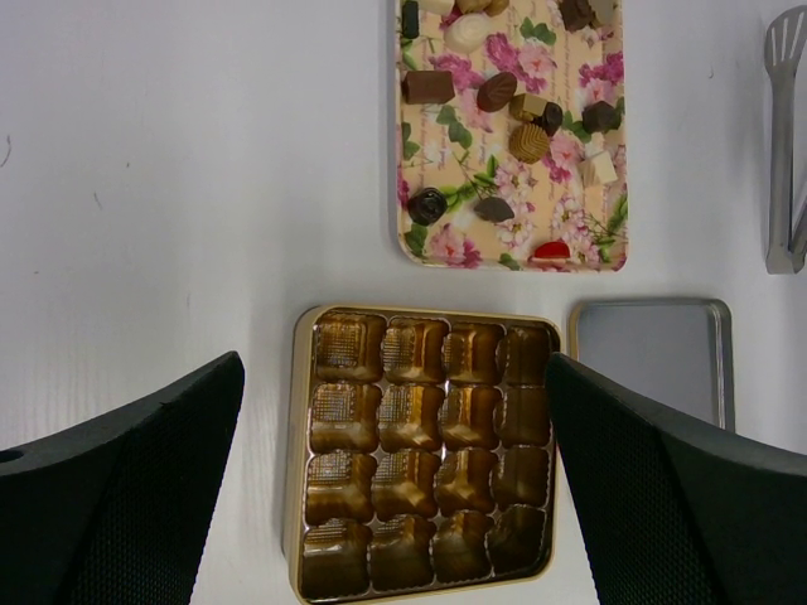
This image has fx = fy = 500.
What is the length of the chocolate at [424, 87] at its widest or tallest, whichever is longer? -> 1.5 inches
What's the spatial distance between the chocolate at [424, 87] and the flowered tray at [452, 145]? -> 1.9 inches
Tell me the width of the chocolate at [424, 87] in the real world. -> 0.9 inches
